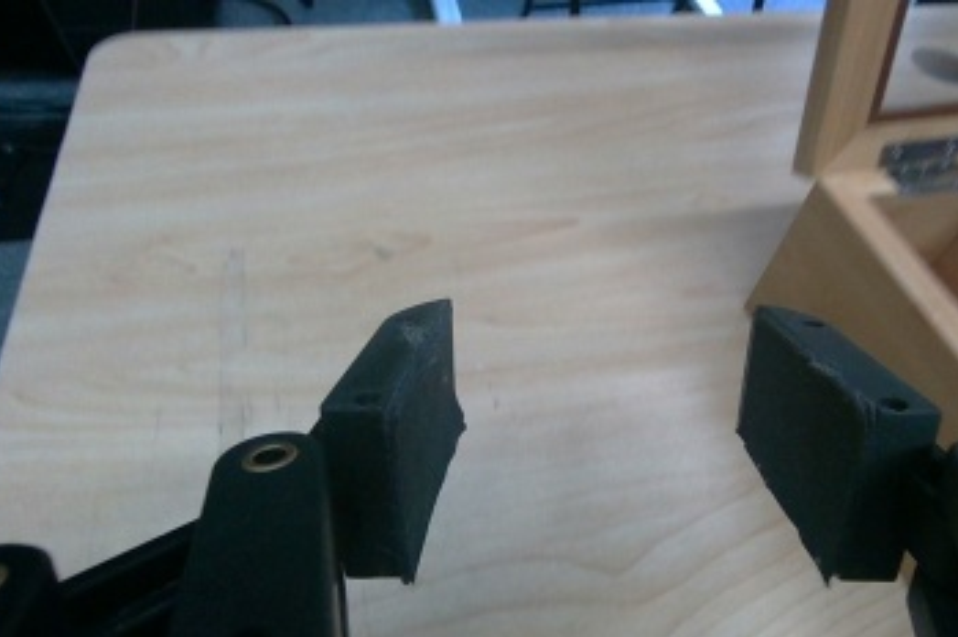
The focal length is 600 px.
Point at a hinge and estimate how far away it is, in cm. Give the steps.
Position in the image: (929, 163)
Opposite edges: (924, 142), (930, 194)
Size in pixels = sqrt((930 - 924)^2 + (194 - 142)^2) = 52 px
True size ≈ 2.0 cm
Depth = focal length * true size / size in pixels = 600 * 2.0 / 52 = 23.1 cm
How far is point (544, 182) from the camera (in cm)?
30.6
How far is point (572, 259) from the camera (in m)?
0.275
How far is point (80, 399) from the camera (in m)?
0.213
